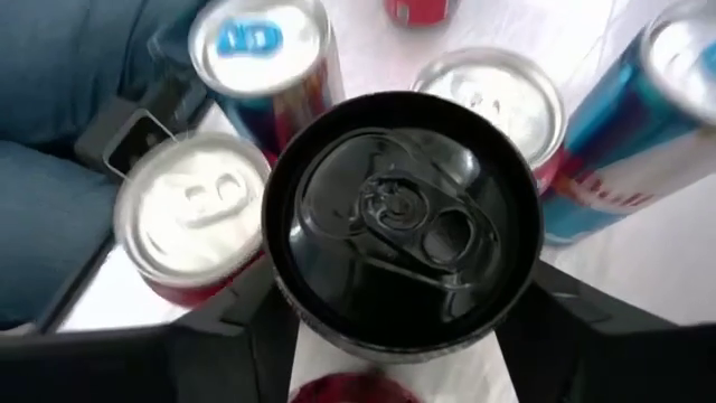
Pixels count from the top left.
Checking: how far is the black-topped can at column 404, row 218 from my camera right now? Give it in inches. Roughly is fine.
Roughly 3 inches
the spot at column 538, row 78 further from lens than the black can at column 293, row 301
Yes
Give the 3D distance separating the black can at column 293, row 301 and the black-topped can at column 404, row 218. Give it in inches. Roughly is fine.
Roughly 1 inch
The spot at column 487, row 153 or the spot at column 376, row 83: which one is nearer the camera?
The spot at column 487, row 153
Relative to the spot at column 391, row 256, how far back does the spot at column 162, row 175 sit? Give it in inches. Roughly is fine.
Roughly 2 inches
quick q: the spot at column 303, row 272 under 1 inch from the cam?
No
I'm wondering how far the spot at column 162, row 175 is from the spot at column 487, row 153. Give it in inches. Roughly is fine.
Roughly 4 inches
